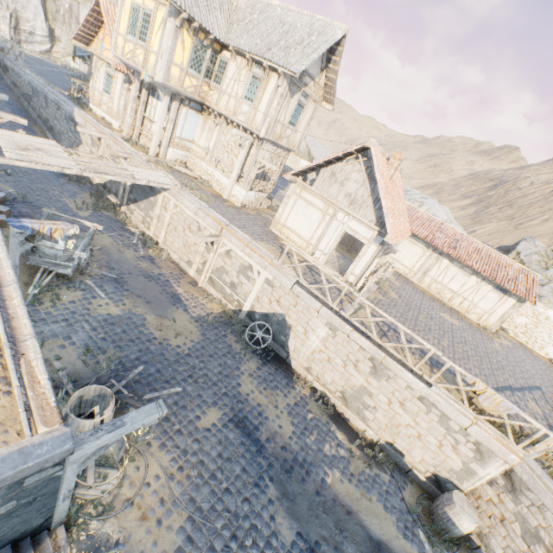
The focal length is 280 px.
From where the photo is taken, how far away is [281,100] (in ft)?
45.6

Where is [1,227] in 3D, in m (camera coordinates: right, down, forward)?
(-11.07, -1.96, 11.12)

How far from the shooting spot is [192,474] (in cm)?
714

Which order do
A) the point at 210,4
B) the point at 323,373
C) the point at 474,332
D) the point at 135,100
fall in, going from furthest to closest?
the point at 474,332 > the point at 135,100 > the point at 210,4 > the point at 323,373

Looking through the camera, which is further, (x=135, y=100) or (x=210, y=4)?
(x=135, y=100)

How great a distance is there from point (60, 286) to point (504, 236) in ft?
191

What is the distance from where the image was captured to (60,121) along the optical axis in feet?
59.9

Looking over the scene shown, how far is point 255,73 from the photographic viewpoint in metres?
14.0

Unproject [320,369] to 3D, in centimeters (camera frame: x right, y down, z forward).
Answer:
(181, 386, 1148)

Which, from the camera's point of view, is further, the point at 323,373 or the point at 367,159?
the point at 367,159

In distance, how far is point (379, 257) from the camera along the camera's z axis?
12648 mm

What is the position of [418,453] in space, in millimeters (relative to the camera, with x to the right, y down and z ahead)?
(5141, 6391, 10000)

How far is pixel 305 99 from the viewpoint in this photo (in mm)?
15312

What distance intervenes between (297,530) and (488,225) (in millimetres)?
58380

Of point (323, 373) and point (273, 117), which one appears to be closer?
point (323, 373)

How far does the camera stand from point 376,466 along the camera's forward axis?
9.89 meters

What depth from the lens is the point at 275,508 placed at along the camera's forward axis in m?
7.36

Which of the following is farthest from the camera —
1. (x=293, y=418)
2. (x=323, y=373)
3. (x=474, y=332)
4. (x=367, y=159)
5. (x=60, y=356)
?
(x=474, y=332)

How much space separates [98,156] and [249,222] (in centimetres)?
746

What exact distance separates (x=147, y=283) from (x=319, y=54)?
520 inches

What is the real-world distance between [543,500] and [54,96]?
1187 inches

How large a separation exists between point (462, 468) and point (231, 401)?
320 inches

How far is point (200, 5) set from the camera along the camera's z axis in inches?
507
